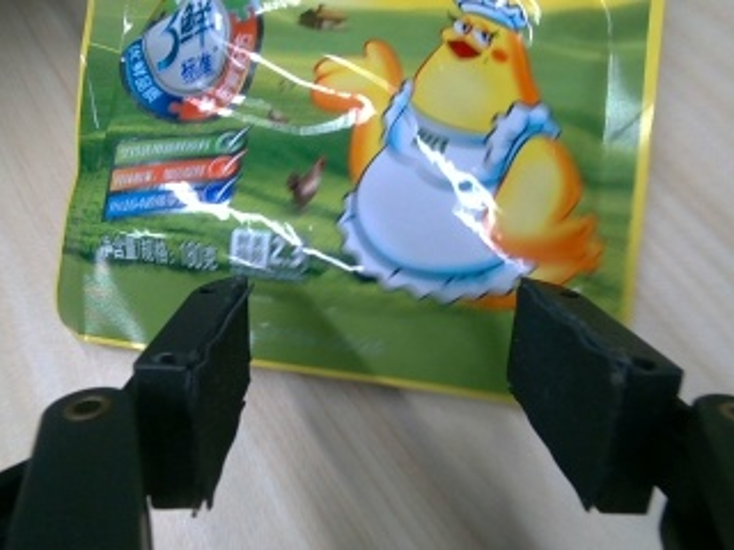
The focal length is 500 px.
Prompt: How far is point column 569, row 257 from point column 377, row 409? (in mm) Number only.
Response: 56

Prompt: how far between point column 49, row 115 and point column 625, row 145
(in mm) Number only.
Response: 167

Prompt: How far back from the lens is point column 625, row 145? (in mm) Number only.
Response: 104

Prompt: Could you estimate how far point column 602, row 260 is from the camera? (in mm) Number only.
Response: 101

Prompt: How far back from the lens is point column 567, row 161? (in mm) Number only.
Response: 101

Prompt: Any idea how far point column 661, row 95 is from point column 567, row 161? (in mm) Number only.
Response: 71

Prompt: Find the depth of point column 377, row 409. (in mm) Number only.
Response: 122

